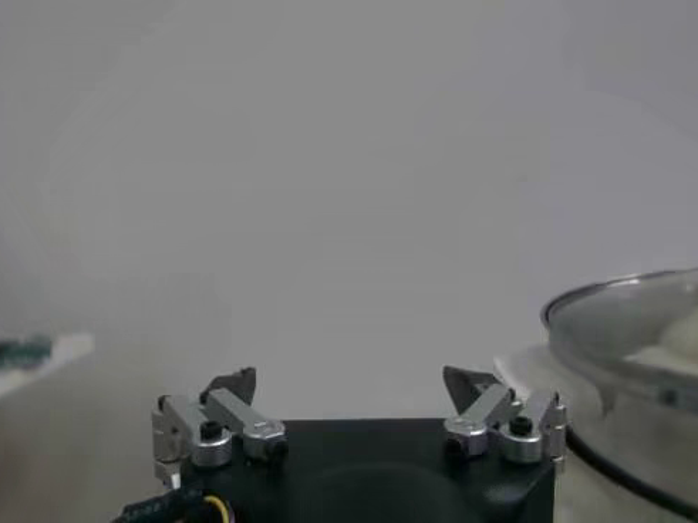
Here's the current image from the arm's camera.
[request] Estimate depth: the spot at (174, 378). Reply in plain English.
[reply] The spot at (174, 378) lies at roughly 668 mm from the camera.
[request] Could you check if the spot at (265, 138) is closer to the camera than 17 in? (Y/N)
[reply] N
